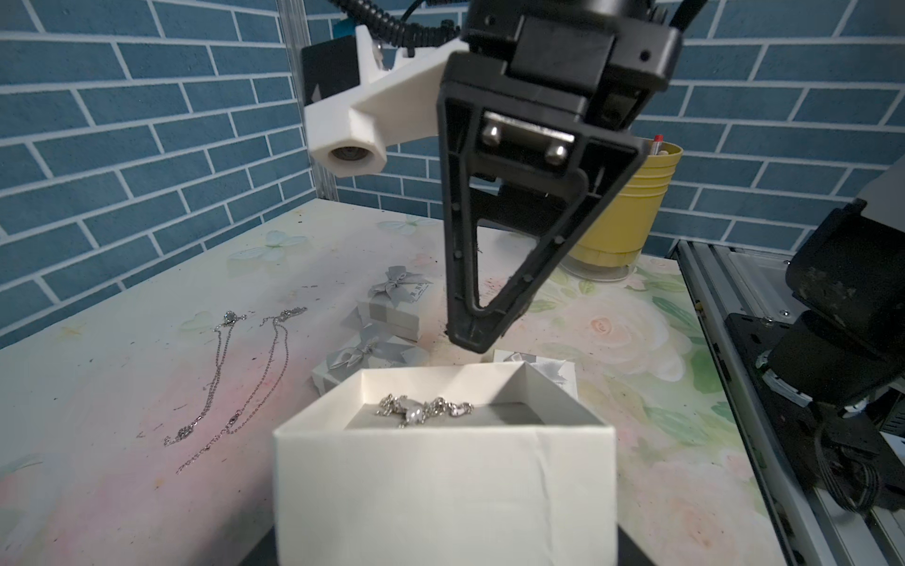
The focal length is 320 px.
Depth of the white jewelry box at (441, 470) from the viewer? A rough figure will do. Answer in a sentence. Measured from the camera, the white jewelry box at (441, 470) is 0.05 m away.
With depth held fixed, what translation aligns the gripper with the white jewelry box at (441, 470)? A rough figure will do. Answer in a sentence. Relative to where the gripper currently aims, the white jewelry box at (441, 470) lies 0.00 m to the left and 0.04 m up.
